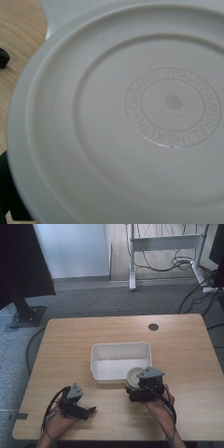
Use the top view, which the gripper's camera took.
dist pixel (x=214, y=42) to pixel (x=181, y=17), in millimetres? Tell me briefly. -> The vector from pixel (x=214, y=42) to pixel (x=181, y=17) has a length of 26 mm.
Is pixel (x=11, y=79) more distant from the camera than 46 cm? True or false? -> False
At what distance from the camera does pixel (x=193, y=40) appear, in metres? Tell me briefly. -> From where the picture was taken, pixel (x=193, y=40) is about 0.116 m away.
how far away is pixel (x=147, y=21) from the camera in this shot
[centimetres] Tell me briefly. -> Relative to the camera, pixel (x=147, y=21) sits at a depth of 12.0 cm.
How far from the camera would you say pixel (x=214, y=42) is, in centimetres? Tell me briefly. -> Relative to the camera, pixel (x=214, y=42) sits at a depth of 11.1 cm.
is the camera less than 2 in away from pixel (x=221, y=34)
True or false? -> False
